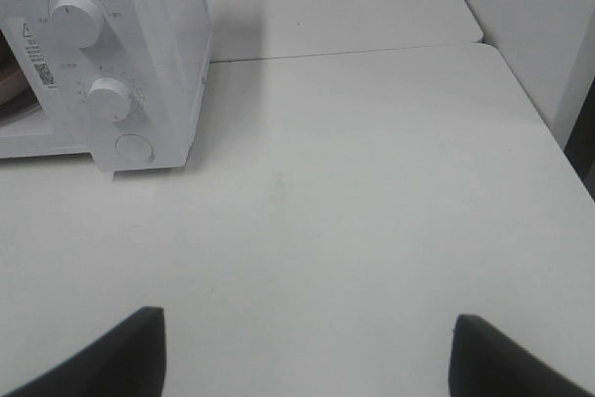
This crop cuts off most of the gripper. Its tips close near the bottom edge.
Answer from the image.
Prompt: Which direction, left or right, aligns the end effector with the white microwave @ x=161, y=50? Tell me briefly.
Response: My answer: left.

Prompt: wrist camera vertical offset from the tool axis to the white microwave @ x=161, y=50
Tell me briefly.
Response: About 5.9 cm up.

Prompt: How far past the fingertips, in the pointing direction, is the white microwave @ x=161, y=50? Tell me briefly.
Response: About 39.8 cm, forward only.

